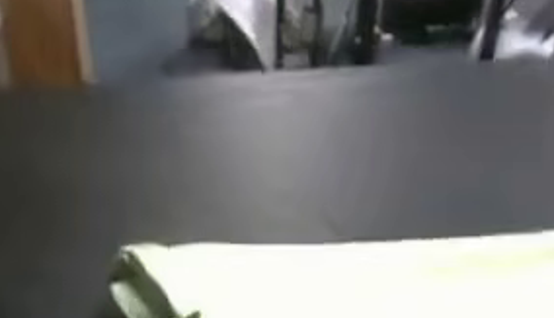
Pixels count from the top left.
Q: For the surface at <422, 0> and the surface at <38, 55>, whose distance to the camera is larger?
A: The surface at <422, 0>.
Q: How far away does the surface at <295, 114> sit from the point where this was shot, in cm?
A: 52.6 cm.
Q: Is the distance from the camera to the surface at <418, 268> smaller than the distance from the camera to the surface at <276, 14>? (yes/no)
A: Yes.
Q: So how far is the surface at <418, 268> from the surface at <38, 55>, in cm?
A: 96.3 cm.
